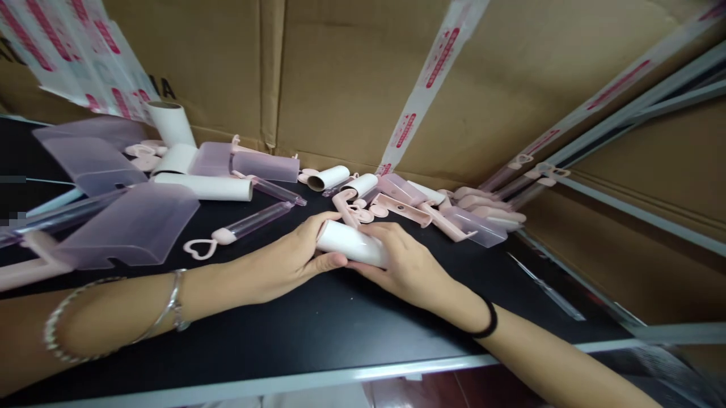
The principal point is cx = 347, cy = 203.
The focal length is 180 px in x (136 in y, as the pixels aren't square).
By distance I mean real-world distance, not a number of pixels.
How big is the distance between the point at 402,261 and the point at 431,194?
340mm

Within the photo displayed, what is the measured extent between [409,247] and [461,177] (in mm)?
446

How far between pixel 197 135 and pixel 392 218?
1.566 feet

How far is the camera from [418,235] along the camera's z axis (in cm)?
35.6

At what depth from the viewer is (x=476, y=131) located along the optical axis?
0.418m

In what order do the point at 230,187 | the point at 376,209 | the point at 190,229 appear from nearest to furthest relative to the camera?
the point at 190,229 < the point at 230,187 < the point at 376,209

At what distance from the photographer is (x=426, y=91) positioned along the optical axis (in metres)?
0.346

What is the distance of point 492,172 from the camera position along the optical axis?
0.539m

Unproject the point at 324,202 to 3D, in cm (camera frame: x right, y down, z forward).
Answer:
(-5.4, -0.2, 41.9)

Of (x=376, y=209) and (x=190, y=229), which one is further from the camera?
(x=376, y=209)

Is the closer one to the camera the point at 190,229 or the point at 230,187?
the point at 190,229

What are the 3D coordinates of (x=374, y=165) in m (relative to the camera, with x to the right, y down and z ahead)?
(0.070, -0.131, 0.472)

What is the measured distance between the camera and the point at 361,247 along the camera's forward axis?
0.684ft

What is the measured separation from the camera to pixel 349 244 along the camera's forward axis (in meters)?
0.208

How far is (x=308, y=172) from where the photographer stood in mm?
430

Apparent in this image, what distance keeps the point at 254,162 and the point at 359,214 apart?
265 mm

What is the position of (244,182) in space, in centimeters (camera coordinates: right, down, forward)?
(-15.9, -4.1, 27.8)

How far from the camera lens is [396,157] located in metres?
0.451

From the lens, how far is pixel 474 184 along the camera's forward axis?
1.856 ft

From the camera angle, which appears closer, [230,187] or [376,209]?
[230,187]

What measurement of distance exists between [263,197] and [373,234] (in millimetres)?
210

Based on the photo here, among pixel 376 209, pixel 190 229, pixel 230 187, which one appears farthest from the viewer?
pixel 376 209

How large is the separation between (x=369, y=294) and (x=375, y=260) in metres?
0.059
